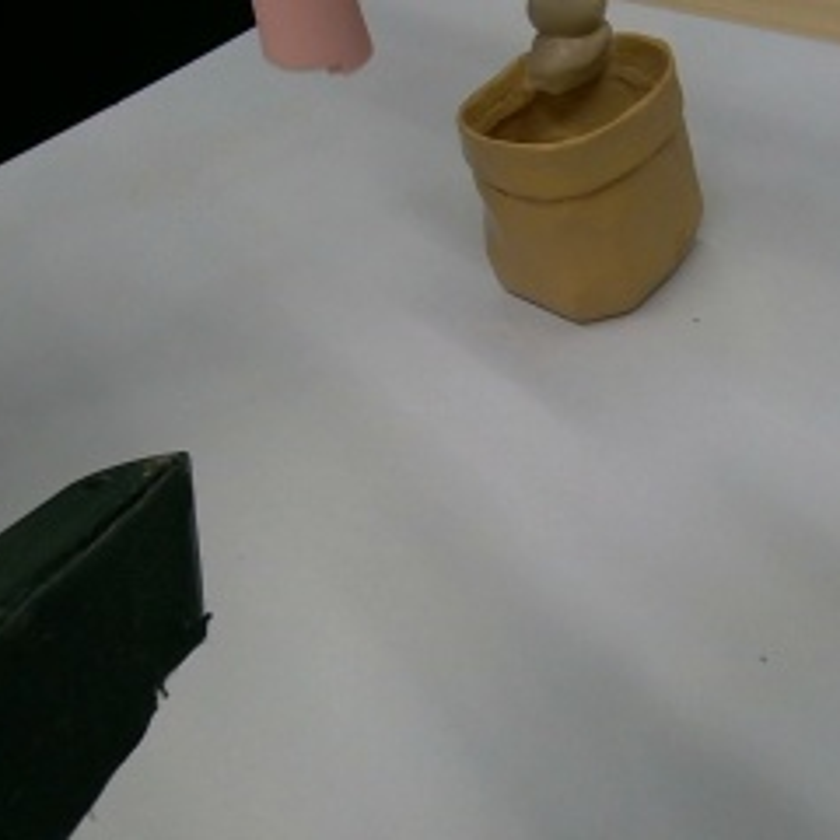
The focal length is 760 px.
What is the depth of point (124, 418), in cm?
31.2
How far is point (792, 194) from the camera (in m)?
0.31
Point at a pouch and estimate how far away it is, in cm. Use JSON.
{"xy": [586, 180], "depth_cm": 23.9}
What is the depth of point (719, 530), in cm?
22.3
